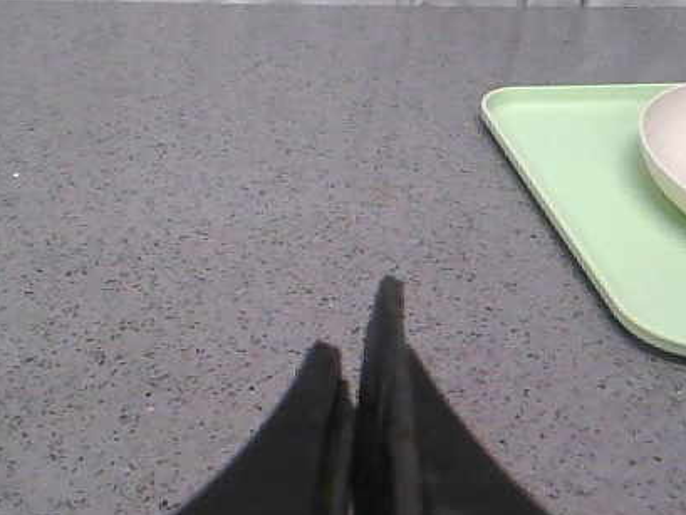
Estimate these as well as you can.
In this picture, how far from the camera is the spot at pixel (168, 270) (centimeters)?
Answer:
40.5 cm
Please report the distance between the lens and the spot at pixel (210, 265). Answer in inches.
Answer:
16.1 in
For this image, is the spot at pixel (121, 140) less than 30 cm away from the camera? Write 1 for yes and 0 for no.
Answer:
0
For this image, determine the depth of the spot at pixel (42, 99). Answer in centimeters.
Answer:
54.2 cm
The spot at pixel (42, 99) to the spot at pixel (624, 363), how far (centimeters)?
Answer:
39.5 cm
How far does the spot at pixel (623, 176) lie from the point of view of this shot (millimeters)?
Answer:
497 mm
